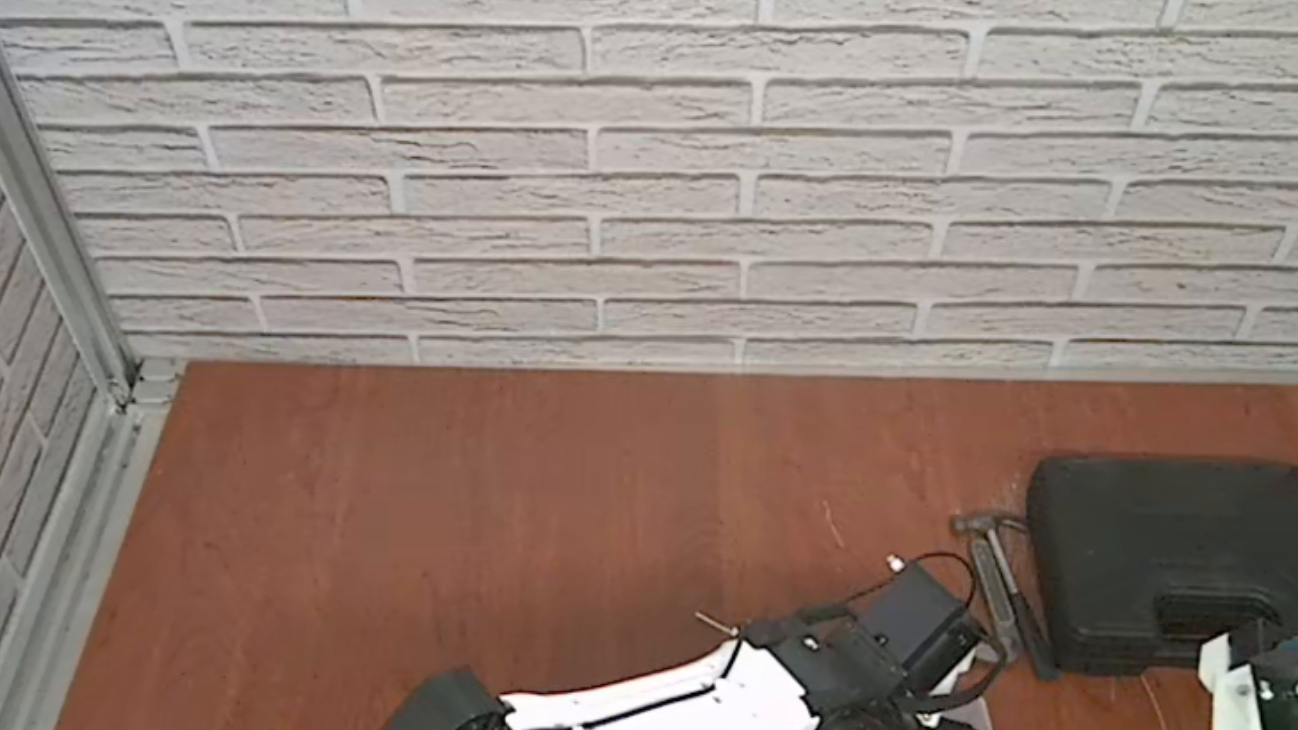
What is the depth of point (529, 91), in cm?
103.9
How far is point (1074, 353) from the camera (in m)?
1.257
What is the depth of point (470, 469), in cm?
116.9
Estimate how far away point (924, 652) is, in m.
0.740
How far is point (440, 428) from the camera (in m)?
1.193
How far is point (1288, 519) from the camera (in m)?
1.065
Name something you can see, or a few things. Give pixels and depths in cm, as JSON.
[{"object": "black plastic tool case", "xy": [1115, 540], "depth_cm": 105.2}]
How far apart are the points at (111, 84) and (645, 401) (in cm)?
52.0
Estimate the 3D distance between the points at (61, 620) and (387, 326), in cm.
38.9
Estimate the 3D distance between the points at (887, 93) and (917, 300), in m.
0.224
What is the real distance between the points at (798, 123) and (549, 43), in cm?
21.4
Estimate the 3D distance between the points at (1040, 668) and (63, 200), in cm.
91.0
